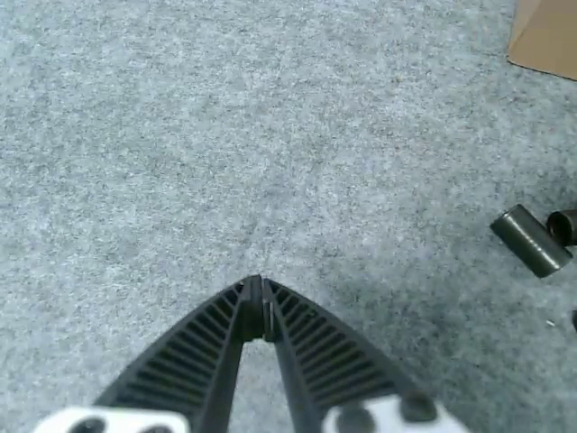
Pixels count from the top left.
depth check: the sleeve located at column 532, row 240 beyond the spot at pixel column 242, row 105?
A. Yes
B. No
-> B.
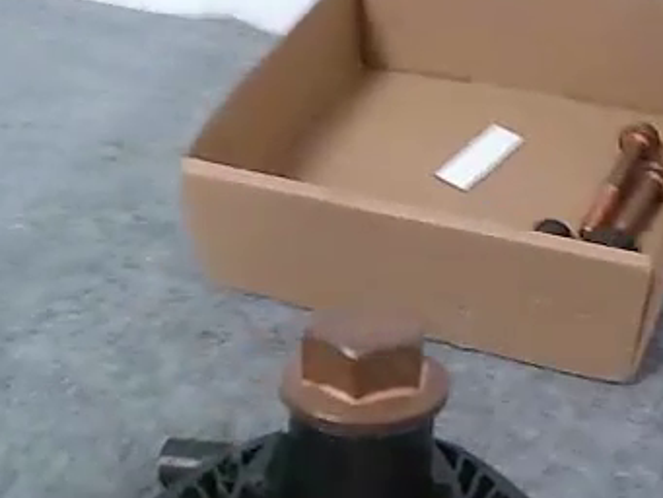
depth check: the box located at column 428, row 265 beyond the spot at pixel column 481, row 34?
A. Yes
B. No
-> B.
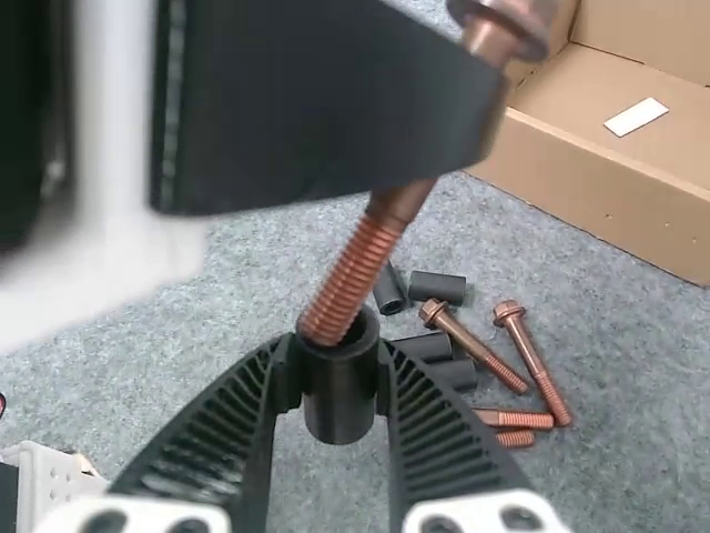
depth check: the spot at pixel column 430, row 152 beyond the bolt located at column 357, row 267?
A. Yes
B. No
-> B.
